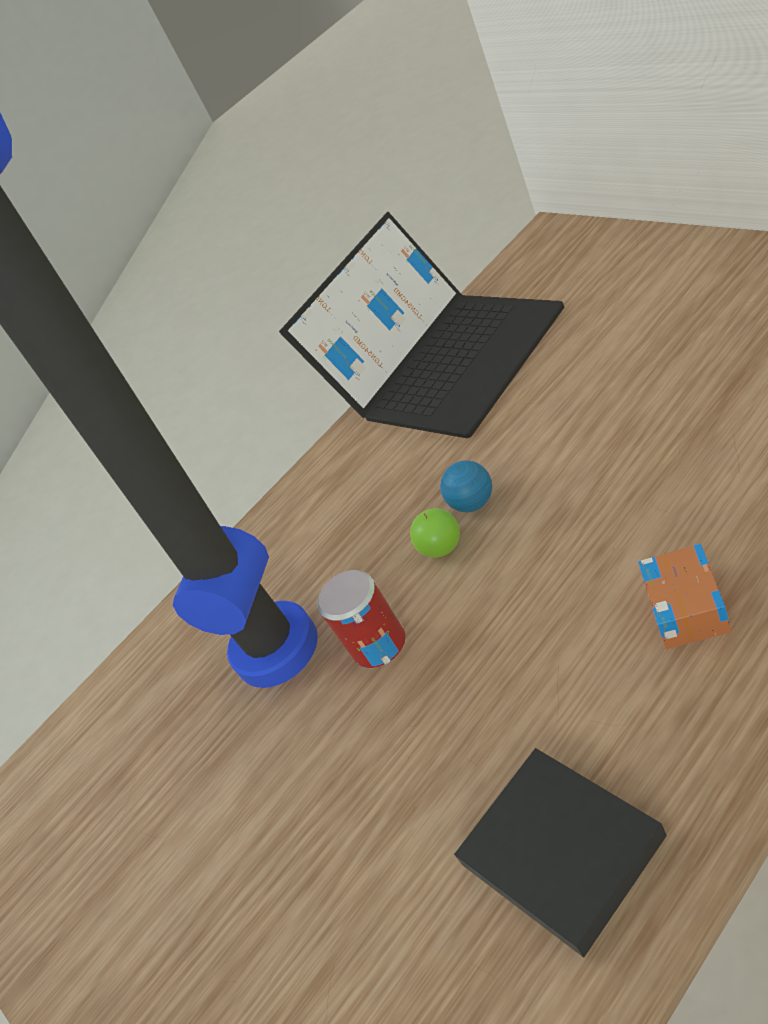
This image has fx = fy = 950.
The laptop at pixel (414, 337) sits 1.58 m from the camera.
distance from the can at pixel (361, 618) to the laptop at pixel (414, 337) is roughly 0.64 m
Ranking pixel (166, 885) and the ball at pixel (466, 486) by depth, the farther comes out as the ball at pixel (466, 486).
